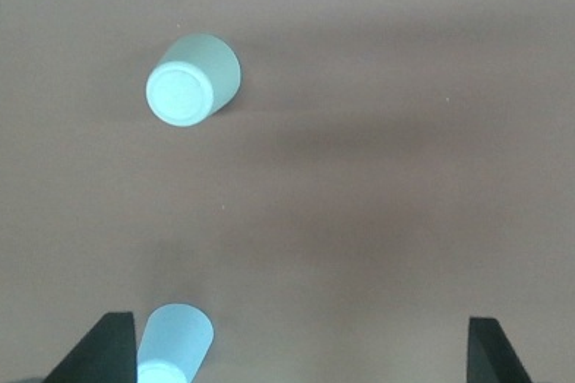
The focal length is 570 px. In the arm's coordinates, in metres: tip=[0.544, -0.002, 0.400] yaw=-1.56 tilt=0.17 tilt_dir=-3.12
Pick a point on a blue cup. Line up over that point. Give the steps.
Blue cup: at (196, 78)
Spot straight below the gripper: (327, 69)
Error right in the image ≈ -0.106 m
Error up in the image ≈ 0.009 m
Image right, in the arm's axes = (cos(yaw), sin(yaw)) = (cos(-1.56), sin(-1.56)) = (0.011, -1.000)
Image up, in the arm's axes = (-sin(yaw), cos(yaw)) = (1.000, 0.011)
Move = error right · image right + error up · image up = -0.106 · (0.011, -1.000) + 0.009 · (1.000, 0.011) = (0.008, 0.106) m
Target = tip + move = (0.544, -0.002) + (0.008, 0.106) = (0.552, 0.104) m
Distance to move = √(0.008² + 0.106²) = 0.106 m
Lined up before moving (within 0.02 m)? 0.106 ≥ 0.02, so no
